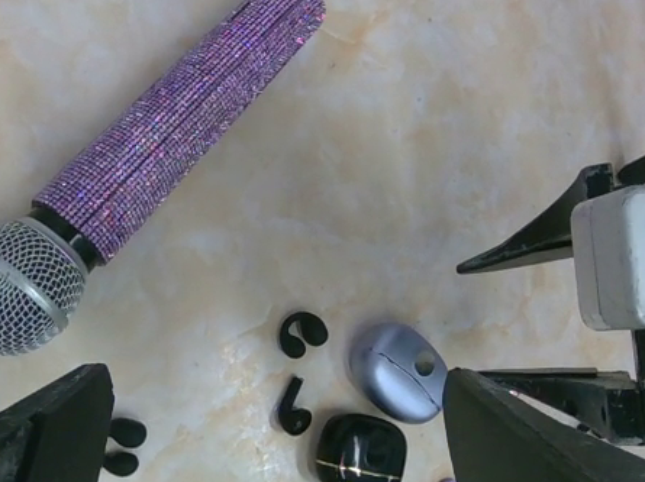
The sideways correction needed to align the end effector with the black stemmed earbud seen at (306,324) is 2 cm right.
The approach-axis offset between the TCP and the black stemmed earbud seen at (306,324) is 13 cm.
